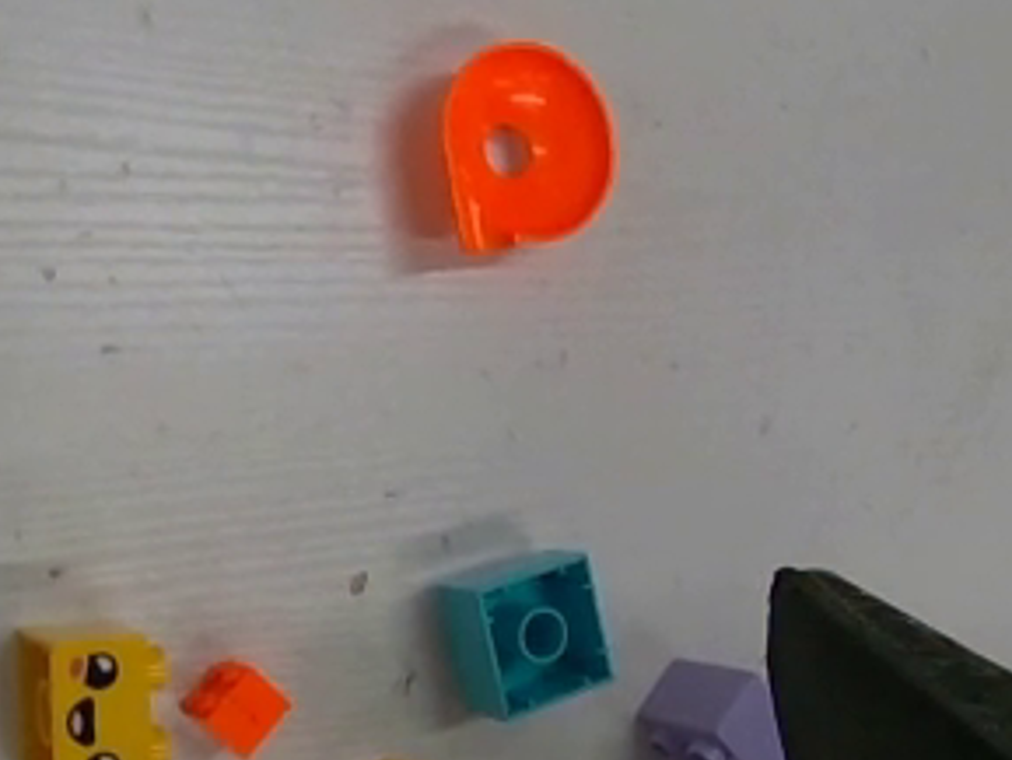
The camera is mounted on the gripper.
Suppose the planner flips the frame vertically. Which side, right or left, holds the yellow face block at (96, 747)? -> left
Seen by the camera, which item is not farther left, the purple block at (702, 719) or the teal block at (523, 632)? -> the purple block
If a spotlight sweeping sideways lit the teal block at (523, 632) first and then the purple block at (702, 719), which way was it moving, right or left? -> right
